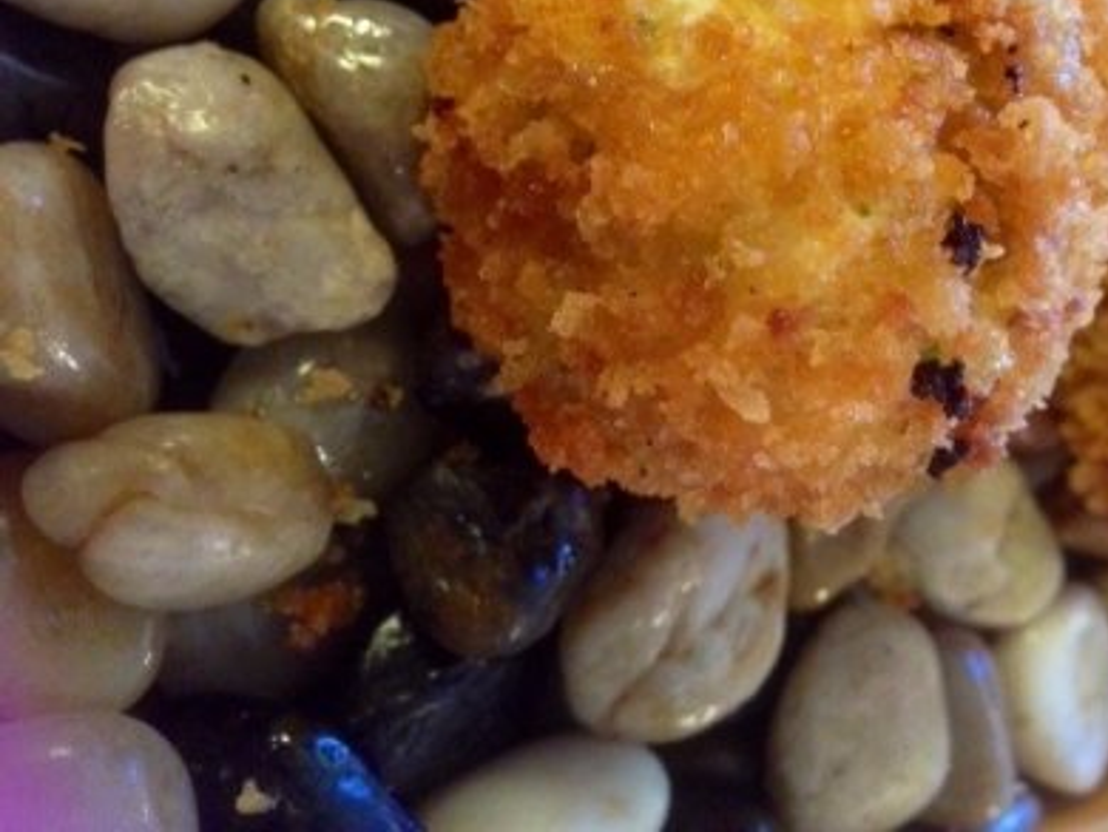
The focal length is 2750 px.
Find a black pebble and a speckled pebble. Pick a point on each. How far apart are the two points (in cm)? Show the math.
Black pebble: pixel (441, 708), depth ≈ 22.6 cm
Speckled pebble: pixel (237, 200), depth ≈ 21.0 cm
Gap across the image ≈ 4.4 cm
Depth gap = 22.6 - 21.0 = 1.6 cm
Distance = √(gap across the image² + depth gap²) = √(4.4² + 1.6²) = 4.7 cm
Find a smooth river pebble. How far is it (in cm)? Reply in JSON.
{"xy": [183, 506], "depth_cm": 20.5}
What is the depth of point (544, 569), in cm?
22.4
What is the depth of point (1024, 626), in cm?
27.1
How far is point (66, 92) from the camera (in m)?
0.213
